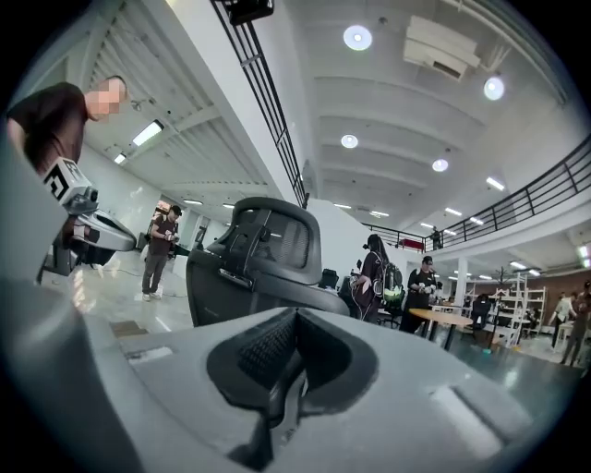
Next: the point at (x=376, y=174) or the point at (x=382, y=141), which is closer to the camera? Answer in a sentence.
That would be the point at (x=382, y=141).
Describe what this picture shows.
A fisheye view over a gripper shows a dark mesh-backed office chair in a large white hall with a railed upper level, where several people are standing, including a man at the left with a blurred face who is next to a gripper-like device.
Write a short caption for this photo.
A gripper faces an office chair in a bright, busy hall.
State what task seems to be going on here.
Unclear; possibly handling an office chair
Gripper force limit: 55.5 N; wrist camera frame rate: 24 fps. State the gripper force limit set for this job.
The gripper force limit is 55.5 N.
Need to know if the point at (x=359, y=134) is further from the camera than the chair at (x=266, y=252). Return a boolean.
true
